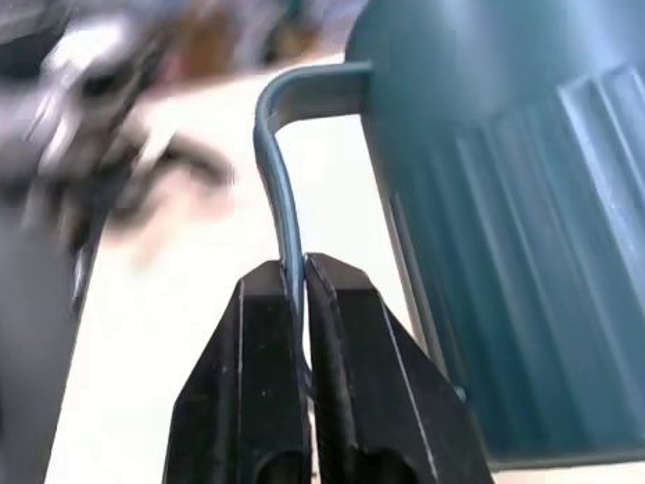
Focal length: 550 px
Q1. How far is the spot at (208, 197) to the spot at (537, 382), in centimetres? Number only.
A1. 31.9

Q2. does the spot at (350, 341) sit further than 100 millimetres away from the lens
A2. no

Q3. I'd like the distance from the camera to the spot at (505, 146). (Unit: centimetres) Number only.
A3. 9.1

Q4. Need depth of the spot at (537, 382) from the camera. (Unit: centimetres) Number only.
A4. 8.2

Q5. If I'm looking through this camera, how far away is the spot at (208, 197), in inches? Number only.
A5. 14.9

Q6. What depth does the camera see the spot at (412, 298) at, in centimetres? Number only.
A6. 10.6

